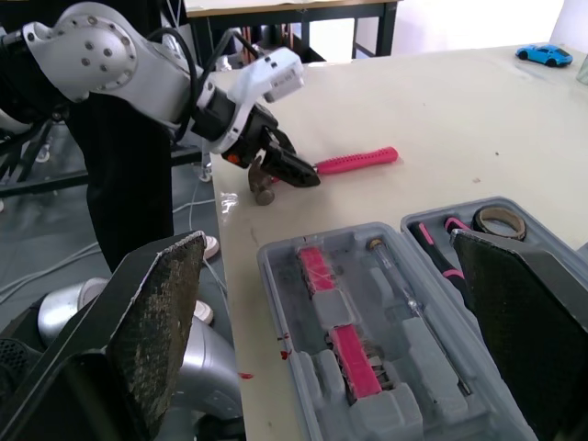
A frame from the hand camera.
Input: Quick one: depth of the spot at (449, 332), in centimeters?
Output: Approximately 23.5 centimeters.
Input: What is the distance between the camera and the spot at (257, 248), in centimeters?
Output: The camera is 32.5 centimeters from the spot at (257, 248).
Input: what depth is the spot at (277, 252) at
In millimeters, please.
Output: 299 millimeters.
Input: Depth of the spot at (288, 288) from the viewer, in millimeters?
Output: 281 millimeters or so.
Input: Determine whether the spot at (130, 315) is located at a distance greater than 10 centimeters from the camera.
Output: No
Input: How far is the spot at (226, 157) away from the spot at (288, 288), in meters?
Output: Looks like 0.153 meters.
